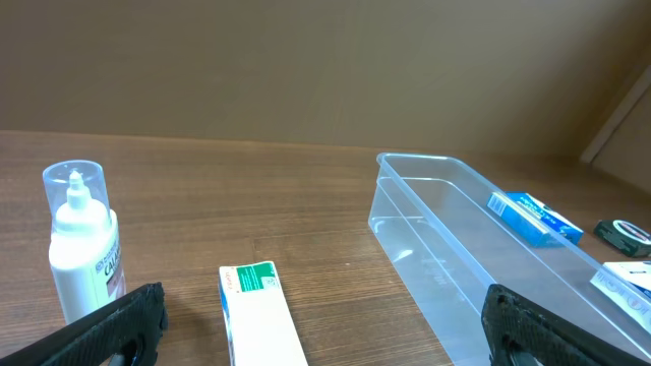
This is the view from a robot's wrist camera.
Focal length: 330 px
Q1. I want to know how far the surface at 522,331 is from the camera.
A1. 7.7 centimeters

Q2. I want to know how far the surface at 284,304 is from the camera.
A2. 27.5 centimeters

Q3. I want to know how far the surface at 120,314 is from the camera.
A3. 7.5 centimeters

